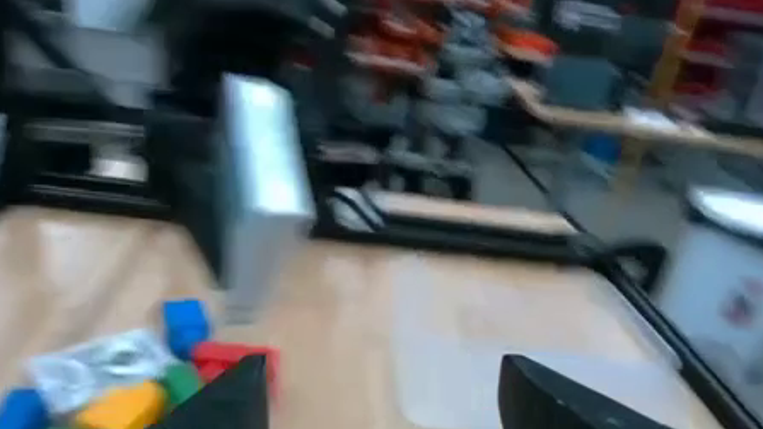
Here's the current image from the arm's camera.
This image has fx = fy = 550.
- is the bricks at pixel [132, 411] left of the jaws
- Yep
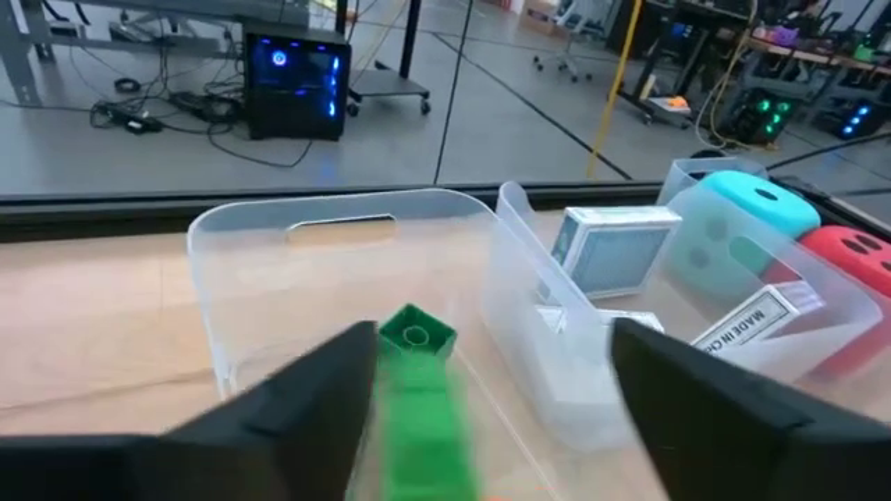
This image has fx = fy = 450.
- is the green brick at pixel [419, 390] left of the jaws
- Yep
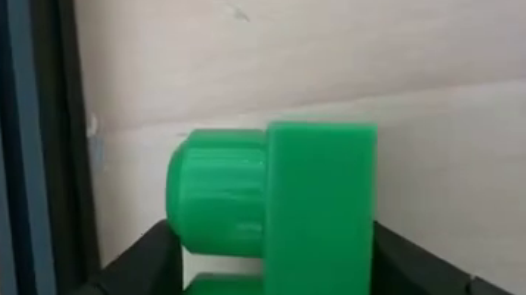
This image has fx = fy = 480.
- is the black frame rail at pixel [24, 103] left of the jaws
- Yep
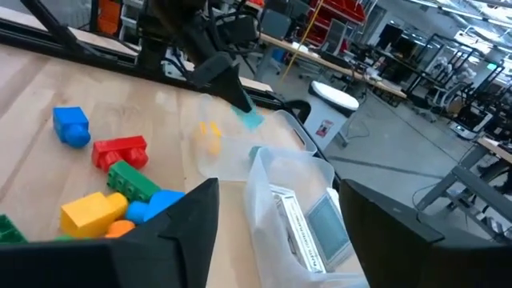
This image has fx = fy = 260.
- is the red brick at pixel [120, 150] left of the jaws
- Yep
